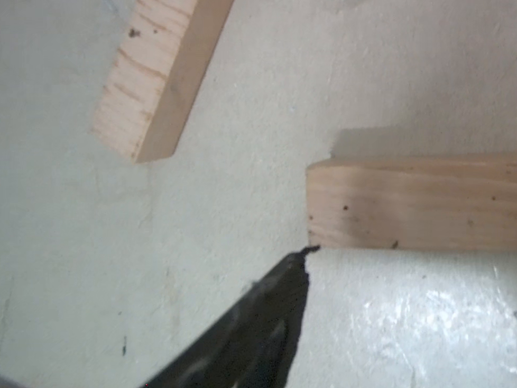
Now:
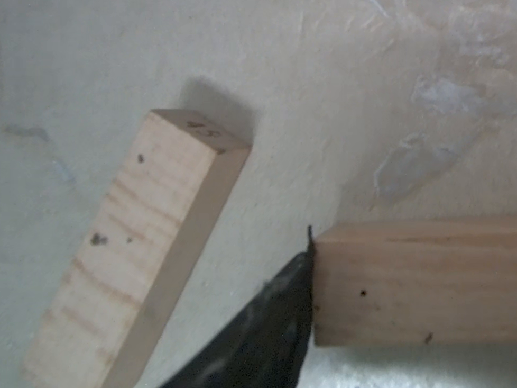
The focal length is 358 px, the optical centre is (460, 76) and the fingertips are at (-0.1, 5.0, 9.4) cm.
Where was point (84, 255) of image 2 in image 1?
[125, 45]
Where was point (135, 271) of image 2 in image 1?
[161, 53]
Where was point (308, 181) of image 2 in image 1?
out of view
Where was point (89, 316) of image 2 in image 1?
[132, 88]
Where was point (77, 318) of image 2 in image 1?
[124, 90]
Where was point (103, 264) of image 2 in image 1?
[139, 51]
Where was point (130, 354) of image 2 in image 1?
[165, 120]
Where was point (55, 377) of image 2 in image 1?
[113, 131]
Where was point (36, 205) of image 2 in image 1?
[93, 30]
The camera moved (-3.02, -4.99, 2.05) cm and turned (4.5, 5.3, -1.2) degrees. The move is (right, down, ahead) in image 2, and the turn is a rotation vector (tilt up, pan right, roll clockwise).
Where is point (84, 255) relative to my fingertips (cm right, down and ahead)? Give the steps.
Same point in image 1: (125, 45)
Lens distortion: small
Corrected for the turn = (125, 45) rotated by (-4.5, -5.3, 1.2) degrees = (59, 64)
Parallax in y = 64 - 255 = -191 px
Pixels from centre = 64 - 76 = -12 px
Depth = (focal length * move down - pixels from centre * move ahead) / parallax = (358 * (-4.99) - (-12) * 2.05) / (-191) = (-1786.42 - (-24.6)) / (-191) = -1761.82 / (-191) = 9.2 cm
Right of the camera ~ -9.7 cm
Down from the camera ~ 4.4 cm
From the fingertips = (right, down, depth) - fingertips = (-9.7, 4.4, 9.2) - (-0.1, 5.0, 9.4) = (-9.6, -0.6, -0.2) cm
Between the fingers? no
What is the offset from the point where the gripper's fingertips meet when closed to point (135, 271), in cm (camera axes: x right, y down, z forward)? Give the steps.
Same point in image 1: (161, 53)
Lens distortion: small
Corrected for the turn = (161, 53) rotated by (-4.5, -5.3, 1.2) degrees = (101, 73)
Parallax in y = 73 - 271 = -198 px
Pixels from centre = 73 - 76 = -3 px
Depth = (focal length * move down - pixels from centre * move ahead) / parallax = (358 * (-4.99) - (-3) * 2.05) / (-198) = (-1786.42 - (-6.15)) / (-198) = -1780.27 / (-198) = 9.0 cm
Right of the camera ~ -8.2 cm
Down from the camera ~ 4.6 cm
From the fingertips = (right, down, depth) - fingertips = (-8.2, 4.6, 9.0) - (-0.1, 5.0, 9.4) = (-8.1, -0.4, -0.4) cm
Between the fingers? no
